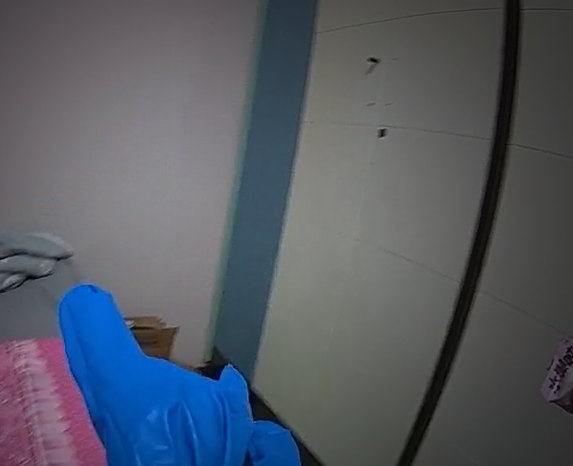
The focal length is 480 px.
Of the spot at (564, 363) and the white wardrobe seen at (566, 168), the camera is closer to the spot at (564, 363).
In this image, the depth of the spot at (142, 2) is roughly 1.59 m.
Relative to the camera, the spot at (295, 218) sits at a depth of 1.55 m.
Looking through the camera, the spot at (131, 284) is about 1.77 m away.
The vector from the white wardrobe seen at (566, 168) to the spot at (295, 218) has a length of 0.91 m.
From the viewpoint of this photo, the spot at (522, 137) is 0.89 m away.
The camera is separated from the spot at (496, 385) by 0.88 m.
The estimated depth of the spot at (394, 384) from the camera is 1.12 m.
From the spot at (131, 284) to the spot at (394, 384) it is 1.10 m.
